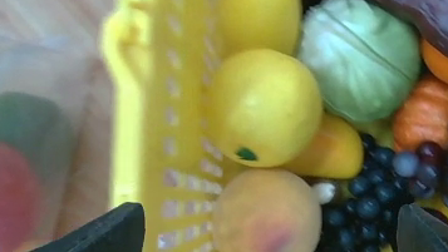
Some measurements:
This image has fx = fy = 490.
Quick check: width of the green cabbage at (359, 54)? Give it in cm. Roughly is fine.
9

